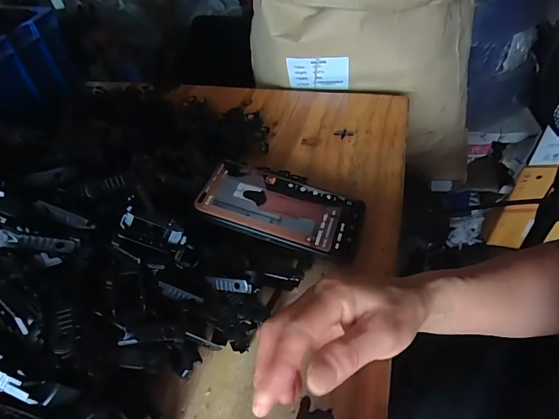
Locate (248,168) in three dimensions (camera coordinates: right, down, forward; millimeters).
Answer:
(-33, -43, 410)

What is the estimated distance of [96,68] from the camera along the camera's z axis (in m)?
1.012

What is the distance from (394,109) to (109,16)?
922 mm

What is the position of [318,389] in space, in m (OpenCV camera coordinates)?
(0.021, 0.098, 0.209)

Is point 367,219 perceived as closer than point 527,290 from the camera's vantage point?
No

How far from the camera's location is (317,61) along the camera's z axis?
1.851ft

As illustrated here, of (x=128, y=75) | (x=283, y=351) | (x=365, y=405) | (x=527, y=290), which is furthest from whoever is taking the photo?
(x=128, y=75)

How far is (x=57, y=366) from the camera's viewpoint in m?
0.247

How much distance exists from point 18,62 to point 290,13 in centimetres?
37.2

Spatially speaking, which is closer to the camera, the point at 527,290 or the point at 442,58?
the point at 527,290

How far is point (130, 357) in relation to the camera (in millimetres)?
266

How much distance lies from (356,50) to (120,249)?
428 millimetres

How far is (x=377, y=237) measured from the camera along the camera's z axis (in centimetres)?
36.7

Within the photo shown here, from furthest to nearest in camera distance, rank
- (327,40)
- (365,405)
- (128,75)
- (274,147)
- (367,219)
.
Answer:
1. (128,75)
2. (327,40)
3. (274,147)
4. (367,219)
5. (365,405)

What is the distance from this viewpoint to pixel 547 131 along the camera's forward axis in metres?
0.911

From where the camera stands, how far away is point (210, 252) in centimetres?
35.6

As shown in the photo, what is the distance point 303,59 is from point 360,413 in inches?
18.51

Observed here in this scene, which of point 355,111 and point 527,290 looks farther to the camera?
point 355,111

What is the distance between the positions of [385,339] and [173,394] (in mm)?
175

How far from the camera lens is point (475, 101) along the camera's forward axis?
2.753ft

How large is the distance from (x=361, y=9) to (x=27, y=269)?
469 millimetres

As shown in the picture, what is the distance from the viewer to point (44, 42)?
54.9cm

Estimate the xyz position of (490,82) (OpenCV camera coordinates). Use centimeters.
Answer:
(45.0, -27.0, 81.5)
